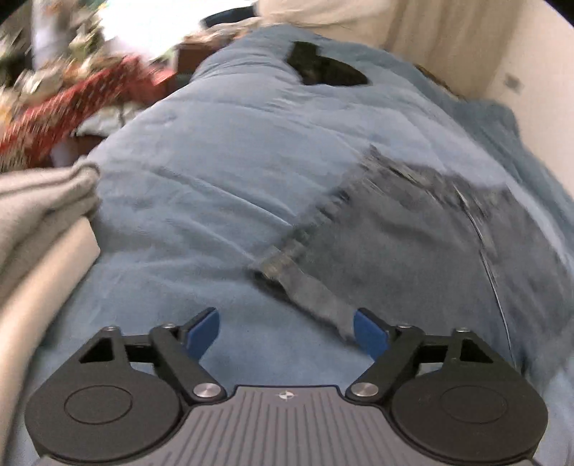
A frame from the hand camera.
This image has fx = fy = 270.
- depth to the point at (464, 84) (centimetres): 128.2
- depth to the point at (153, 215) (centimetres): 23.5
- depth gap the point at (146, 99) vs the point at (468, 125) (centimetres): 26.6
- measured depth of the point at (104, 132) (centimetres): 137.4
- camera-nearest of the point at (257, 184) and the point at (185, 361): point at (185, 361)
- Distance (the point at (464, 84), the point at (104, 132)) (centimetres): 249.7
